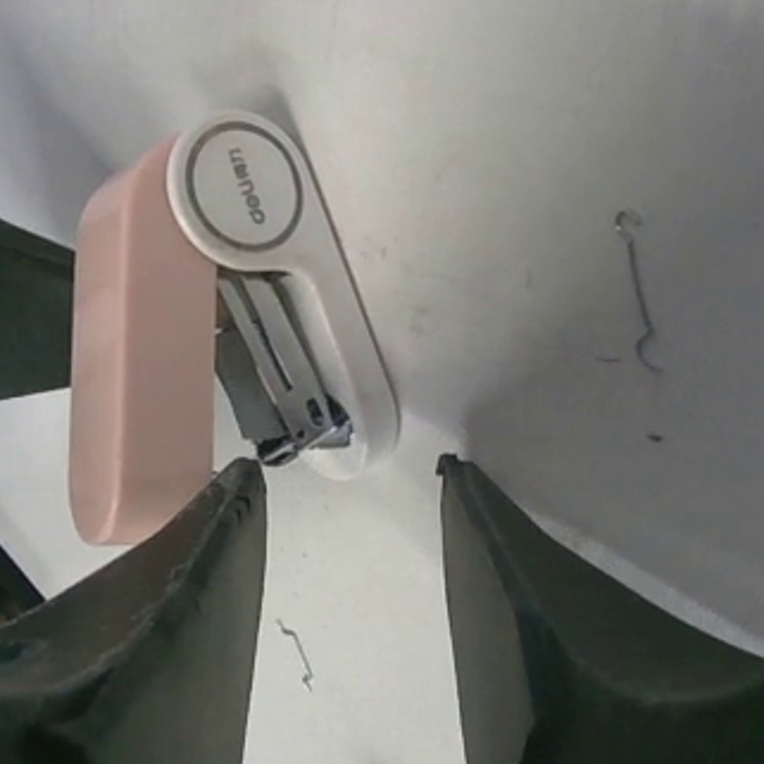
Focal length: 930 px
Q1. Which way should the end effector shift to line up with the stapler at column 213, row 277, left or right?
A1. The answer is left.

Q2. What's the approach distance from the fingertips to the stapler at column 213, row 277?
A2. Around 0.8 in to go.

